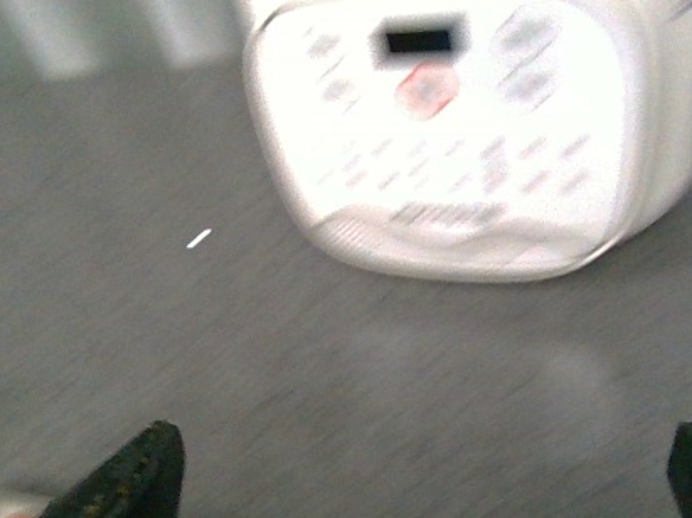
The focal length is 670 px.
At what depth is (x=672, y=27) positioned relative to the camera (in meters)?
0.257

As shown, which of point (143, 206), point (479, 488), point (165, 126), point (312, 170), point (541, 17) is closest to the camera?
point (541, 17)

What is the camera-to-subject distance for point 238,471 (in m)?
0.303

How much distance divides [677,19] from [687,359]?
15.3 centimetres

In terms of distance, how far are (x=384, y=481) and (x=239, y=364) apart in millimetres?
112

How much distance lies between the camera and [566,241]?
304mm

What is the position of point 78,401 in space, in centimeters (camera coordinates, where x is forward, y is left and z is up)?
(36.2, 14.5, -7.7)

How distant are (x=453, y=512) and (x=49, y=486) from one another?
0.193 meters

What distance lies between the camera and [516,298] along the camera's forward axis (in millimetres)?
363

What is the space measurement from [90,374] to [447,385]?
0.661 feet

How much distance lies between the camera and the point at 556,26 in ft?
0.819

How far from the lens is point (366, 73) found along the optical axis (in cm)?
26.9

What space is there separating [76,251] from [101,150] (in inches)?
6.04

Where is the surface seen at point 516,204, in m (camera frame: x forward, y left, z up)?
(0.294, -0.075, 0.024)

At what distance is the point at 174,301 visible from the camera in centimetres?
41.4

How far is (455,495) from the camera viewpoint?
0.273 metres

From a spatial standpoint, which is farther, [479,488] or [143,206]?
[143,206]

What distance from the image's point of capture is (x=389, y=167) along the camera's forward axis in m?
0.291

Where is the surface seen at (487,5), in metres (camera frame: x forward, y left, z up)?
(0.250, -0.052, 0.093)

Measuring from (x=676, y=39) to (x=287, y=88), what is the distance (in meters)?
0.155

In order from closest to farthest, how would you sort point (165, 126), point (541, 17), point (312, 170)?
point (541, 17), point (312, 170), point (165, 126)

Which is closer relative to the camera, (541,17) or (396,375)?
(541,17)
